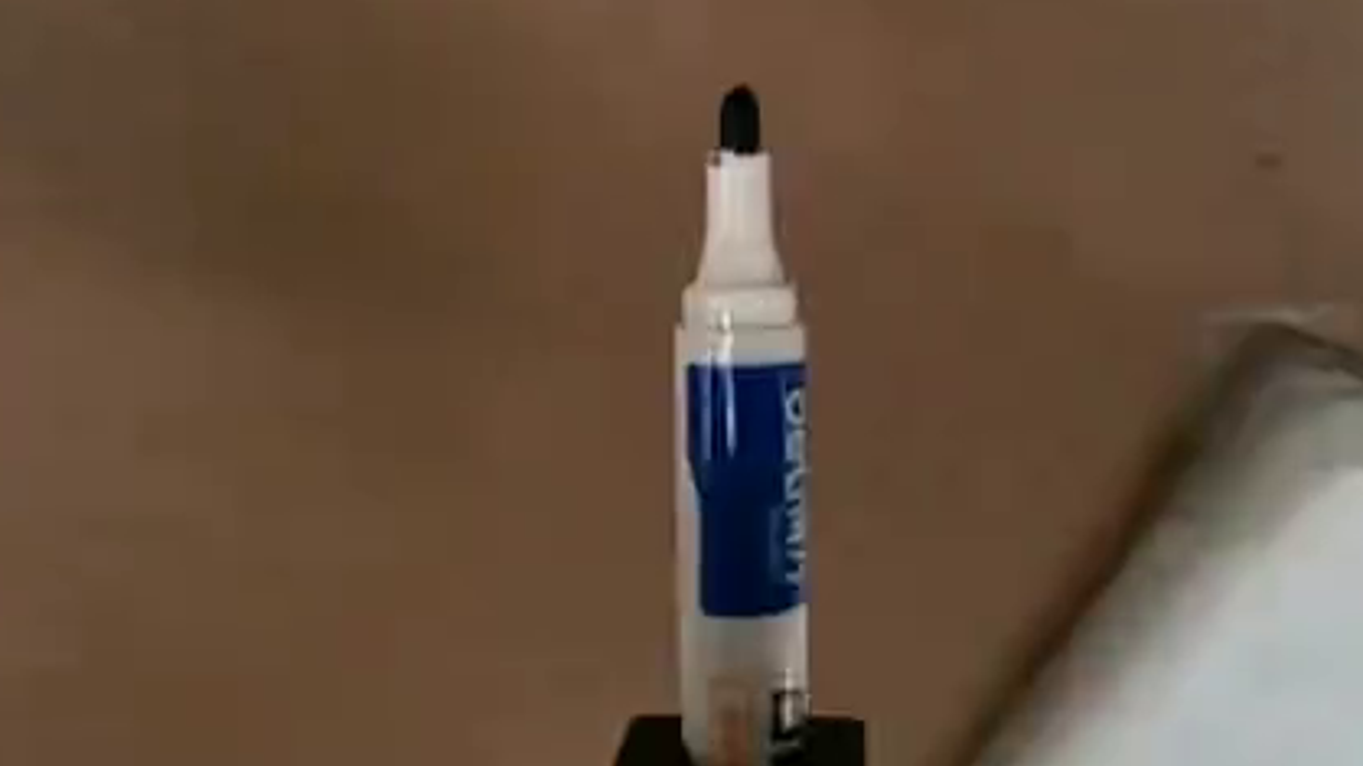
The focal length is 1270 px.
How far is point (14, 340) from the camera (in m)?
0.240
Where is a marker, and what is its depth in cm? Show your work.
Location: (741, 337)
Edges: (682, 613), (806, 611)
Apparent size = sqrt((806 - 682)^2 + (613 - 611)^2) = 124 px
Real size: about 1.4 cm
Depth = focal length * real size / apparent size = 1270 * 1.4 / 124 = 14.3 cm
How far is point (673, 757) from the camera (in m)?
0.138
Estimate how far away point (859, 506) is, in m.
0.272
